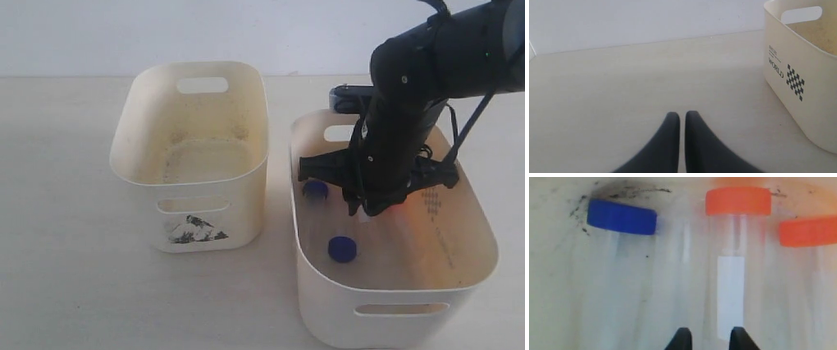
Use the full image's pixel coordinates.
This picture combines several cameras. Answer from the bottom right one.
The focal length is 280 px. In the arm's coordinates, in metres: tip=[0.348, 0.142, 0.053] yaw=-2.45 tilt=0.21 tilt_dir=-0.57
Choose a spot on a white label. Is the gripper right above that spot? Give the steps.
White label: at (731, 285)
Spot straight below the gripper: (715, 312)
Error right in the picture: about 0.009 m
Error up in the picture: about 0.017 m
Picture right, in the arm's axes = (cos(yaw), sin(yaw)) = (cos(-2.45), sin(-2.45)) = (-0.770, -0.638)
Picture up, in the arm's axes = (-sin(yaw), cos(yaw)) = (0.638, -0.770)
Move = error right * picture right + error up * picture up = 0.009 * (-0.770, -0.638) + 0.017 * (0.638, -0.770) = (0.004, -0.019) m
Goal = tip + move = (0.348, 0.142) + (0.004, -0.019) = (0.352, 0.123) m
Length of the move = sqrt(0.004^2 + (-0.019)^2) = 0.019 m
Lined up (within 0.02 m)? 0.019 < 0.02, so yes
